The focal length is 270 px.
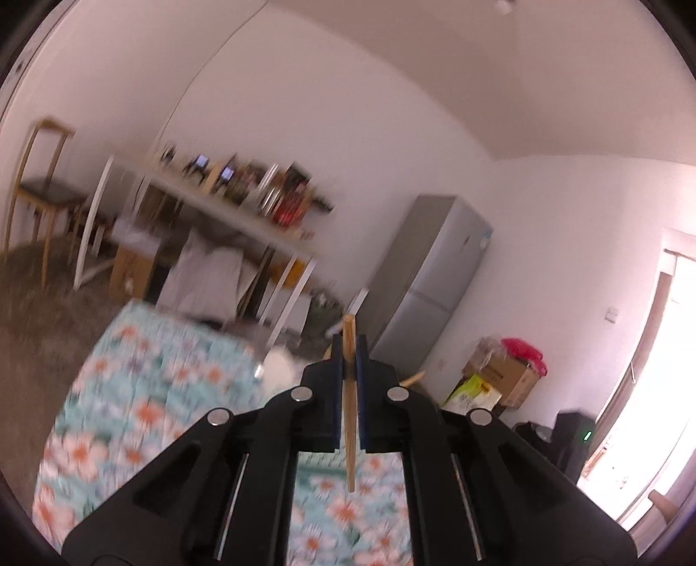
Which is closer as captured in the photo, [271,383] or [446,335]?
[271,383]

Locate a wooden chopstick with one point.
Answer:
(349, 409)

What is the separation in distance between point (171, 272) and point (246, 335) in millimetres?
542

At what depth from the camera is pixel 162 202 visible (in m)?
1.431

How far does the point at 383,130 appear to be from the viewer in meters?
2.341

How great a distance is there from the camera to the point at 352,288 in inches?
102.39

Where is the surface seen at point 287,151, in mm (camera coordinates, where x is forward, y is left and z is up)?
(2115, 545, 1094)

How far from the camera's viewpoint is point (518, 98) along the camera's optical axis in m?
1.676

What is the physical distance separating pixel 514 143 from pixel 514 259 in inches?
55.63

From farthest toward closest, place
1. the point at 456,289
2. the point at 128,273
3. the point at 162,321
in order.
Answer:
1. the point at 456,289
2. the point at 128,273
3. the point at 162,321

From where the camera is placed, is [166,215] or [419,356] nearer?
[166,215]

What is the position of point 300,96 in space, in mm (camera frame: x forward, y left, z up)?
(2025, 450, 1663)

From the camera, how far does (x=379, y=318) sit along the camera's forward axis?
88.74 inches

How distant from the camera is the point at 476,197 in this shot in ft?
9.277

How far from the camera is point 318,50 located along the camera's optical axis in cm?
194.6

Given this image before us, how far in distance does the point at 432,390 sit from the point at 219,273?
1.996 meters

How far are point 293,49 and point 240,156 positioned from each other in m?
1.254

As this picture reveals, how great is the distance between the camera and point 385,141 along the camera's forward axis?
237.0cm
